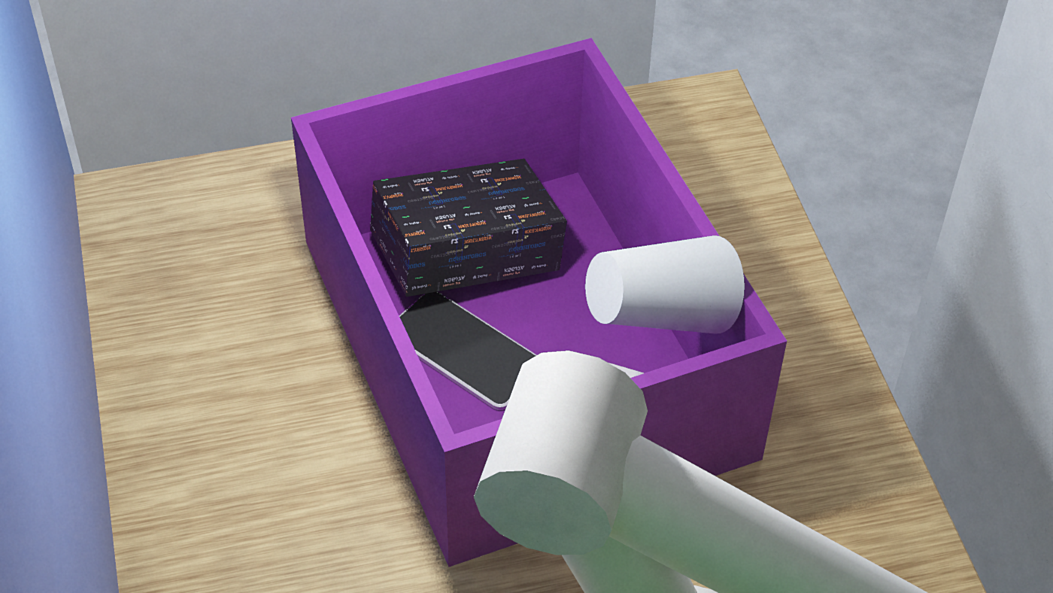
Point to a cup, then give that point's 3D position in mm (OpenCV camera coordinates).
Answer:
(669,286), at (117, -8, 1422)

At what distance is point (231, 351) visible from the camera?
1625 mm

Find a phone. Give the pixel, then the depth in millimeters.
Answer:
(465, 348), 1617 millimeters

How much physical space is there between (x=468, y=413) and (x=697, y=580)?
1.493 ft

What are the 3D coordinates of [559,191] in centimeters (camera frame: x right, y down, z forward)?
(3.3, -10.6, 176.1)

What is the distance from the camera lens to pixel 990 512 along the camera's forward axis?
2.22 m

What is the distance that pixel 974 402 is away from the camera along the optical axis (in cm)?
220.8

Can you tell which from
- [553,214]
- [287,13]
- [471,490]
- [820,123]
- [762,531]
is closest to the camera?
[762,531]

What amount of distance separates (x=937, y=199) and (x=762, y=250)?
1.41 metres

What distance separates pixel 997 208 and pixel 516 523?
43.73 inches

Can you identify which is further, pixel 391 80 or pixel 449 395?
pixel 391 80

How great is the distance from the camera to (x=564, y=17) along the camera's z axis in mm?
2187

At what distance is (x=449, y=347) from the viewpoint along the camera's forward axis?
1.62m

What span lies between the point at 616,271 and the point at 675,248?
0.06m

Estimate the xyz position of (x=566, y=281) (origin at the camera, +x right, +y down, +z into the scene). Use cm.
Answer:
(3.9, -1.4, 168.3)

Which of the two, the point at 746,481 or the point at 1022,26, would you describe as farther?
the point at 1022,26

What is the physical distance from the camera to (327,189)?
1528 millimetres

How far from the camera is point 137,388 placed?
159.5 cm

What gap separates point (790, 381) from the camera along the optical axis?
1612 mm
